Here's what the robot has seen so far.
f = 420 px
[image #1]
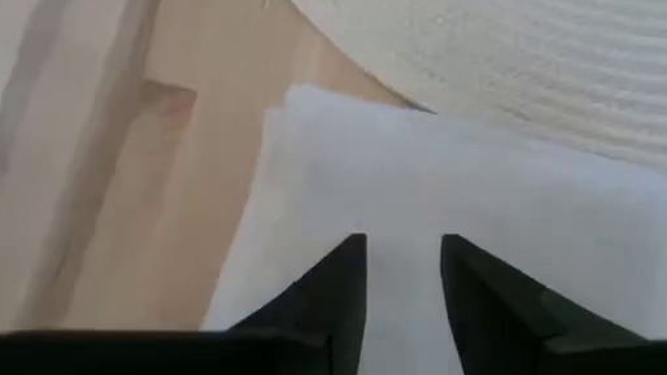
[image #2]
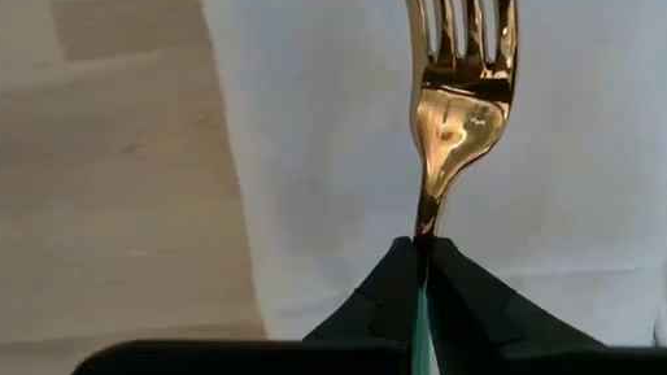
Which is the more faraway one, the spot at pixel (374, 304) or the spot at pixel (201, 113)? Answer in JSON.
{"answer": "spot at pixel (201, 113)"}
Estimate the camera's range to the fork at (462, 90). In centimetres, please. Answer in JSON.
{"answer_cm": 9.8}
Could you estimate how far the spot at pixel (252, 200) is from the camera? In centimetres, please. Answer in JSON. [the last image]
{"answer_cm": 12.9}
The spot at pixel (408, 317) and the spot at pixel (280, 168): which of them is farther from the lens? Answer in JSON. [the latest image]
{"answer": "spot at pixel (280, 168)"}
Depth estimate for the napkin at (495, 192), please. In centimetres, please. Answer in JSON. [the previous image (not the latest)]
{"answer_cm": 11.6}
